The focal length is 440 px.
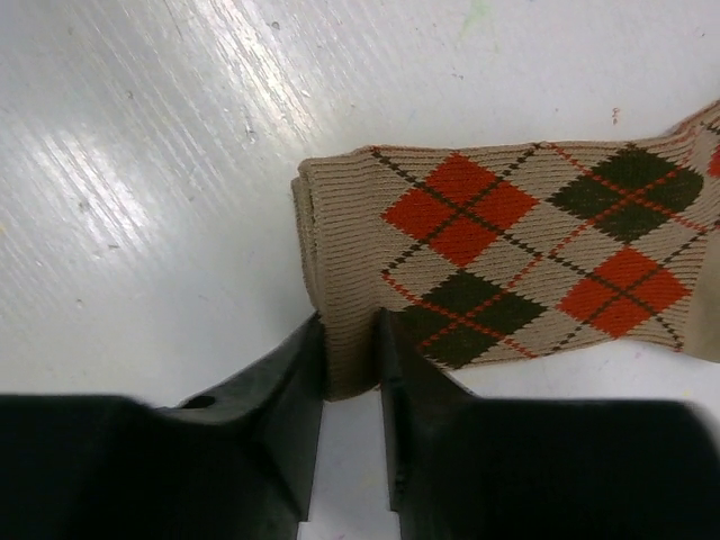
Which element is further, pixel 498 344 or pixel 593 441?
pixel 498 344

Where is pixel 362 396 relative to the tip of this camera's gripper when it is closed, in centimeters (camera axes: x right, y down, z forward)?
(0.3, 2.7, 0.8)

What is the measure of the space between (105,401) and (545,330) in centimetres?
15.2

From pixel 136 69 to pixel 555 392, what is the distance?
7.17 inches

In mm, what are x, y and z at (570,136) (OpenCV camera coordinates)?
(72, -47, 156)

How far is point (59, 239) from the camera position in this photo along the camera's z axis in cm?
13.1

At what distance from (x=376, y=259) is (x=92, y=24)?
0.347 ft

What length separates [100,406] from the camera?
3.4cm

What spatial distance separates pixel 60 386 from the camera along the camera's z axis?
0.450ft

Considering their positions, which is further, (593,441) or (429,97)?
(429,97)

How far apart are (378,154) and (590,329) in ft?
0.332

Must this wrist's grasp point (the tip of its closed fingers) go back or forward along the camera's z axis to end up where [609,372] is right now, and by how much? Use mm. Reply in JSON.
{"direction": "forward", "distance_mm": 27}

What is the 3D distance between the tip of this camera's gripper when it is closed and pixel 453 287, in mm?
36

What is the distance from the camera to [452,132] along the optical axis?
14.8 cm

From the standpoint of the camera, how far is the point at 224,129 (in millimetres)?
135

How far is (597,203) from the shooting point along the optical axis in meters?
0.154

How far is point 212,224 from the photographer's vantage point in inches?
5.45

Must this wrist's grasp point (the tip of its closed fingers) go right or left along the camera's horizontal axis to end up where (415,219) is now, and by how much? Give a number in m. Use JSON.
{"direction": "right", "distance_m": 0.020}

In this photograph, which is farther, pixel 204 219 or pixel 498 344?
pixel 498 344

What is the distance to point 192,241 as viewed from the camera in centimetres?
13.8

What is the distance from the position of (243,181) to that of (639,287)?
0.146m

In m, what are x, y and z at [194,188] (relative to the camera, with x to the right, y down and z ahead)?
(-0.054, -0.024, 0.136)

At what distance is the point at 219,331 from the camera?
144 millimetres

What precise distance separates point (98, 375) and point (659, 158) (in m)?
0.203

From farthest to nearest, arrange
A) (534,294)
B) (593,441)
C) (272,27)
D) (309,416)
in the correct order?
(534,294) > (272,27) > (309,416) > (593,441)

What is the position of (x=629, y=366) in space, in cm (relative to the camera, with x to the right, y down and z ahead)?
(10.5, 4.0, 17.8)

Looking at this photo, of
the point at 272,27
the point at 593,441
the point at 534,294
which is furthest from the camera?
the point at 534,294
